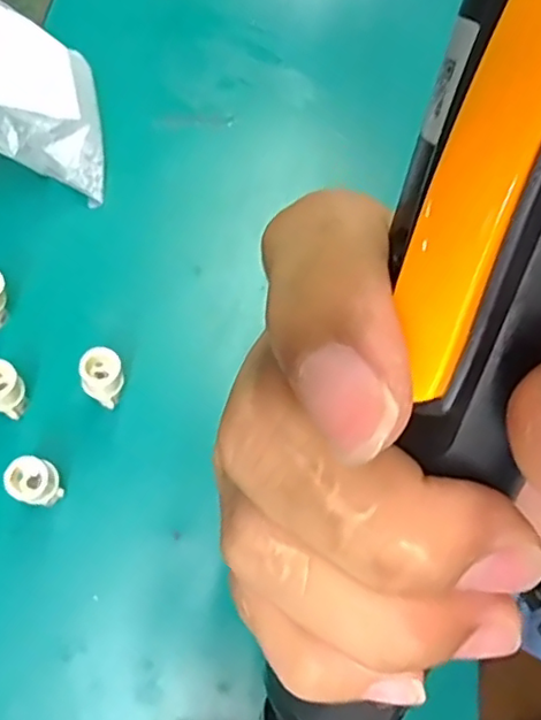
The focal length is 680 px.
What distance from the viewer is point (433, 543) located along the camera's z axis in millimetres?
97

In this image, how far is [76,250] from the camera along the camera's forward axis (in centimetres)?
38.9

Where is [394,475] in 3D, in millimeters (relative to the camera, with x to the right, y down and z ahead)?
(18, 17, 100)

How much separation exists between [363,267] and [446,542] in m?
0.041

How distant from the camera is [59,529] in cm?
32.9

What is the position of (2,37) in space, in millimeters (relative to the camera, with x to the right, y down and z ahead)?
(-148, -179, 364)

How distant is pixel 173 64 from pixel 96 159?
0.098 m

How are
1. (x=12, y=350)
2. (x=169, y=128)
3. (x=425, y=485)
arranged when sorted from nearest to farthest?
(x=425, y=485), (x=12, y=350), (x=169, y=128)

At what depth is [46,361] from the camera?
0.363m

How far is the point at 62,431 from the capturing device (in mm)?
350

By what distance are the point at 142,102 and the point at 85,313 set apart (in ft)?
0.499

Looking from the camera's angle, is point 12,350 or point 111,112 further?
point 111,112

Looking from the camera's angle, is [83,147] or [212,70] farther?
[212,70]

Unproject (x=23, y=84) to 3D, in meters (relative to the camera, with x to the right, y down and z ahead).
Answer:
(-0.136, -0.151, 0.362)

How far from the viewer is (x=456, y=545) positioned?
98 mm

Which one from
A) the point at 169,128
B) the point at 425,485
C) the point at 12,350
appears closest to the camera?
the point at 425,485

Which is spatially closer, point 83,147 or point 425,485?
point 425,485

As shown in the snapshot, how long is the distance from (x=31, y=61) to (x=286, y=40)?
0.180 meters

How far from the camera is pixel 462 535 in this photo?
0.098m

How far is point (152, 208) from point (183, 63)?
111 mm

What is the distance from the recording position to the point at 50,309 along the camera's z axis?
37.4 centimetres

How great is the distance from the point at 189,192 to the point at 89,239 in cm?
7.0

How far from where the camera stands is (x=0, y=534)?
32.5 cm
